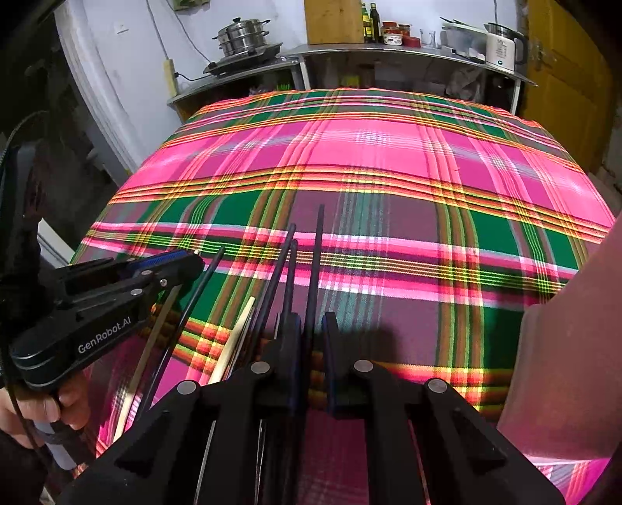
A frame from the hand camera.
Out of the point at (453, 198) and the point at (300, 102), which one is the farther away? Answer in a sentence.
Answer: The point at (300, 102) is the farther one.
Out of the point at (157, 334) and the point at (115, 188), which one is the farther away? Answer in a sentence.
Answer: The point at (115, 188) is the farther one.
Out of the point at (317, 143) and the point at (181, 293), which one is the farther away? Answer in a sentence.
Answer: The point at (317, 143) is the farther one.
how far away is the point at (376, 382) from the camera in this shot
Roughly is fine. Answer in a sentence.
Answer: The point at (376, 382) sits about 68 mm away.
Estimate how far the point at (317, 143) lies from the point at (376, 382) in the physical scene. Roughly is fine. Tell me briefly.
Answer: About 214 mm.
